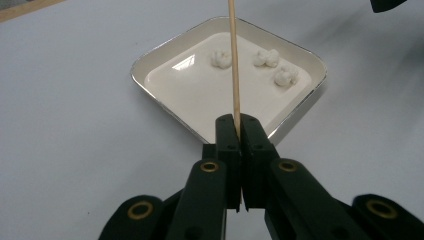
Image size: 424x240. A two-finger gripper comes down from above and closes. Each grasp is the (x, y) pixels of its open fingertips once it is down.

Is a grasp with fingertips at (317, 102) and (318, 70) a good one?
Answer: No

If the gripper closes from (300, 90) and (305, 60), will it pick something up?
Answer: No

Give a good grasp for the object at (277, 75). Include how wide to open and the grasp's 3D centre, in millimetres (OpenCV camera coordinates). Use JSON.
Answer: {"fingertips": [[267, 80], [302, 82]], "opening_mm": 35, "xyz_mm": [73, -39, 218]}

